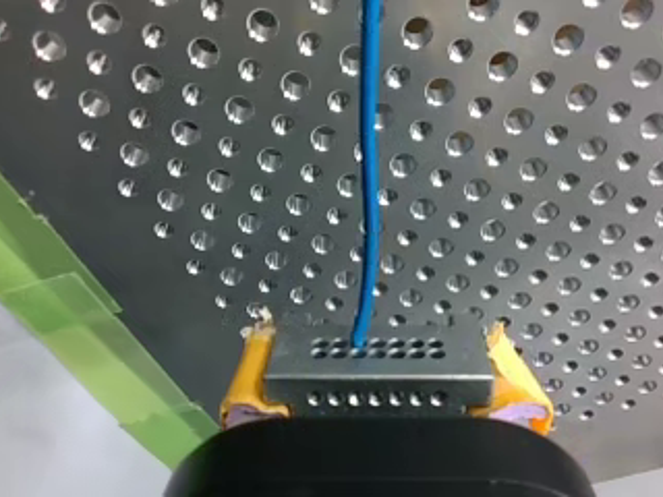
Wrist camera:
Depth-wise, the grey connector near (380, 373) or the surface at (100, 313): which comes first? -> The nearer one is the grey connector near (380, 373).
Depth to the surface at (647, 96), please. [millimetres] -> Approximately 195 millimetres.
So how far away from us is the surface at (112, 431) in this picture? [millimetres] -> That's 317 millimetres.
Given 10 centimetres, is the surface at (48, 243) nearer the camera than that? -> no
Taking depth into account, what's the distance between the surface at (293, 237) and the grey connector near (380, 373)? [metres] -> About 0.128 metres.
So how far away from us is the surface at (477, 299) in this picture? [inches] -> Depth: 10.0 inches.
